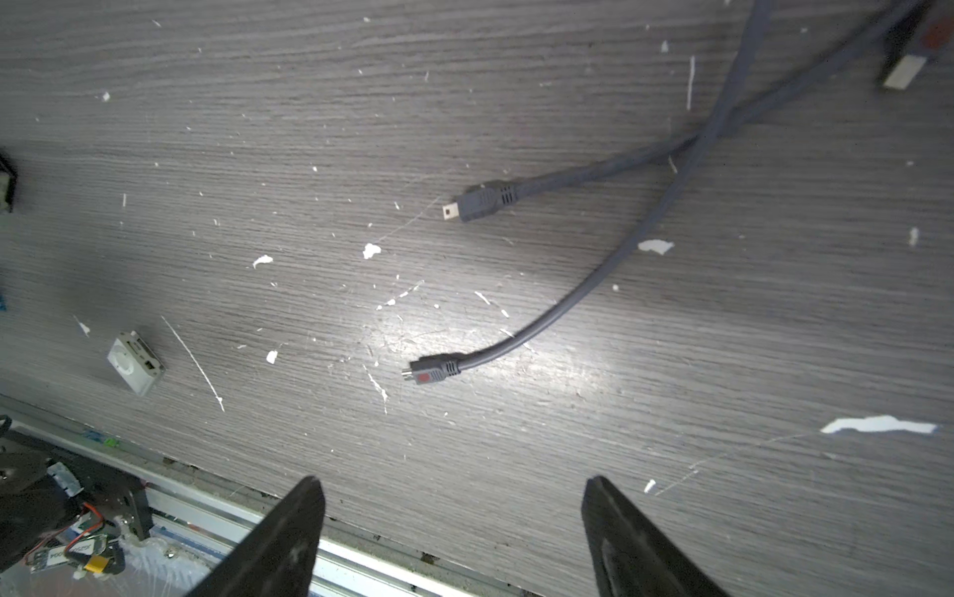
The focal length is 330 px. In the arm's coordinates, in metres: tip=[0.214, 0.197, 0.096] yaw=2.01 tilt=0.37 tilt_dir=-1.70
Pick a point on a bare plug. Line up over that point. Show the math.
Bare plug: pixel (480, 202)
Where the gripper would land: (513, 362)
Error right in the picture ~ -0.017 m
Error up in the picture ~ 0.074 m
Picture right, in the arm's axes = (cos(yaw), sin(yaw)) = (cos(2.01), sin(2.01)) = (-0.425, 0.905)
Picture up, in the arm's axes = (-sin(yaw), cos(yaw)) = (-0.905, -0.425)
Move = error right * picture right + error up * picture up = -0.017 * (-0.425, 0.905) + 0.074 * (-0.905, -0.425) = (-0.060, -0.047) m
Target = tip + move = (0.214, 0.197) + (-0.060, -0.047) = (0.154, 0.150) m
Distance to move = sqrt((-0.060)**2 + (-0.047)**2) = 0.076 m
Lined up to begin with (within 0.02 m)? 0.076 >= 0.02, so no
